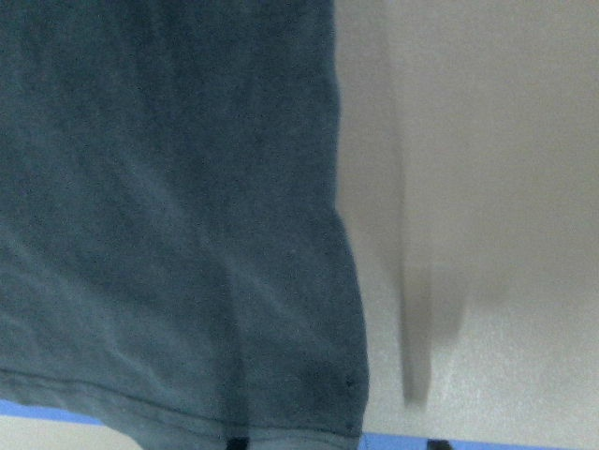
Input: From the camera's point of view, how much farther is pixel <114, 368> than pixel <284, 270>?
A) 0.6 inches
B) 1.3 inches
C) 0.1 inches
D) 0.3 inches
Output: B
Input: From the camera's point of view, how much farther is pixel <358, 356> than pixel <256, 161>?
Output: 0.8 inches
Input: From the camera's point of view, how much farther is pixel <14, 338> than pixel <493, 324>?
A) 0.7 inches
B) 1.5 inches
Output: B
Input: Not the pixel distance, the real one: how far is pixel <14, 338> from pixel <493, 324>?
A) 4.8 inches
B) 7.4 inches
Output: B
Input: Please tell me the depth of pixel <581, 352> as seen from the camera.
A) 8.3 inches
B) 3.7 inches
C) 5.5 inches
Output: C
